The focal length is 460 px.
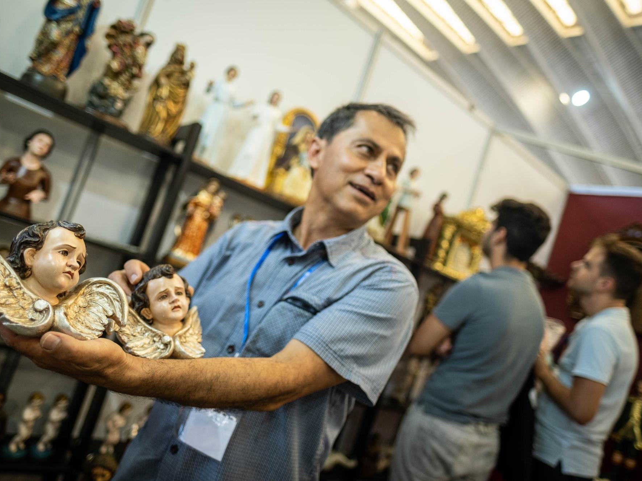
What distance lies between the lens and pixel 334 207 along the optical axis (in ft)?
4.33

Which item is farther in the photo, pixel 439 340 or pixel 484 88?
pixel 484 88

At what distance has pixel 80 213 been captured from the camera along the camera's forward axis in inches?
82.6

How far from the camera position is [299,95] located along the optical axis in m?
2.85

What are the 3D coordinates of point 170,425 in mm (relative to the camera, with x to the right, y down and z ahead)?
(-386, 475, 1172)

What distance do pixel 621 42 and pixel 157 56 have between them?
3.09 m

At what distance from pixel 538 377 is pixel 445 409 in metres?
0.61

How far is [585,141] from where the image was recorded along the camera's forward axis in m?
4.32

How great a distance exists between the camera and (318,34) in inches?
113

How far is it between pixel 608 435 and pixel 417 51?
338 centimetres

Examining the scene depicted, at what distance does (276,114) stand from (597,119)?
9.49 ft

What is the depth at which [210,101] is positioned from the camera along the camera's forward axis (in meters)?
2.46

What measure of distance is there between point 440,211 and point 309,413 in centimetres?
257

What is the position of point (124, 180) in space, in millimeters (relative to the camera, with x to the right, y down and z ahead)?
(-961, -293, 2227)

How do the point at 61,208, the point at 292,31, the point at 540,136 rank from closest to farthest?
the point at 61,208
the point at 292,31
the point at 540,136

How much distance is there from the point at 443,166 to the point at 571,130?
158cm

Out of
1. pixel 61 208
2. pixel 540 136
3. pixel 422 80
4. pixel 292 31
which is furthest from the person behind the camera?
pixel 540 136

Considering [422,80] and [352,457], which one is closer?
[352,457]

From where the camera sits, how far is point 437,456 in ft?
6.96

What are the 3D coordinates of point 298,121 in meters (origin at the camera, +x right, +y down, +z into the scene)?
(-0.14, -0.72, 2.79)

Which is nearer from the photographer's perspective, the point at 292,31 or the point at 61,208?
the point at 61,208

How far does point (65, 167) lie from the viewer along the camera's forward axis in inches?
80.5

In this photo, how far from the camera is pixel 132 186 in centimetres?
226
